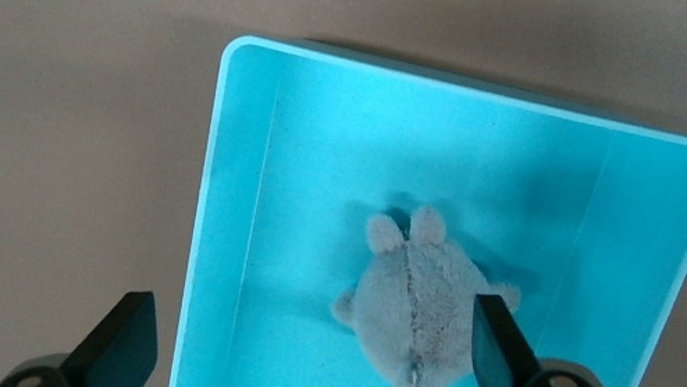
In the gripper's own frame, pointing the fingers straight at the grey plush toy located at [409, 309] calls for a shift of 4.8cm to the right and 6.6cm down.
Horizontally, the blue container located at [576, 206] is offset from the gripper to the right.
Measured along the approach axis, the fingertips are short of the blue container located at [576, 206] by 19.2cm.
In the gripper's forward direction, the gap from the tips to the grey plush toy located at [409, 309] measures 15.7cm.
